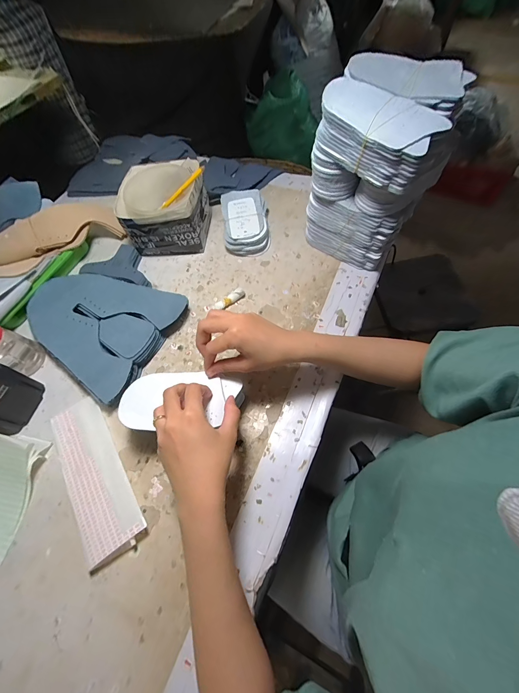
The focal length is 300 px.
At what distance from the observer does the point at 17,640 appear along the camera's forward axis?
320 mm

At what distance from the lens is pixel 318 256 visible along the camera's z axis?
1.752 feet

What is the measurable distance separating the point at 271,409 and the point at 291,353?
0.10 meters

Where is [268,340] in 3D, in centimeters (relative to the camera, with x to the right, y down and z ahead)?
(1.1, -0.7, 34.7)

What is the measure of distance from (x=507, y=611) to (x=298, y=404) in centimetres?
27.0

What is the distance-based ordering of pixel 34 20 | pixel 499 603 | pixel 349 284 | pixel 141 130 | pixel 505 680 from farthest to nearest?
1. pixel 141 130
2. pixel 34 20
3. pixel 349 284
4. pixel 499 603
5. pixel 505 680

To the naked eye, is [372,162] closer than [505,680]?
No

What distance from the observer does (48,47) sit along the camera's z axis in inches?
33.29

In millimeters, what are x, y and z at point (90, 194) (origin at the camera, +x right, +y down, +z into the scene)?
(-384, -345, 678)

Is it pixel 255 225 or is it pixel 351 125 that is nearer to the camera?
pixel 351 125

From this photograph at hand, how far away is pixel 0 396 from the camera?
389 millimetres

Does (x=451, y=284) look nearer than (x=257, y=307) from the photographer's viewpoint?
No

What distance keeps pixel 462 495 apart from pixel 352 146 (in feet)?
1.23

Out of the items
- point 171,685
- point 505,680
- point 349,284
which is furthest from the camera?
point 349,284

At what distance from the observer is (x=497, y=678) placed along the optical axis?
6.15 inches

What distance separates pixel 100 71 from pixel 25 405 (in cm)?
197.3

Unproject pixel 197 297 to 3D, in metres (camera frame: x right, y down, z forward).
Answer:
(-0.108, -0.085, 0.521)

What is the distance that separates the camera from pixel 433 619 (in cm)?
19.5

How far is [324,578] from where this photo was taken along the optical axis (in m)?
0.48

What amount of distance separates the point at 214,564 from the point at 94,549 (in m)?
0.17

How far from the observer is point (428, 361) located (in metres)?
0.38

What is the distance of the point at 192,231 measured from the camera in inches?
20.39

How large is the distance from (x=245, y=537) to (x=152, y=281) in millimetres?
435
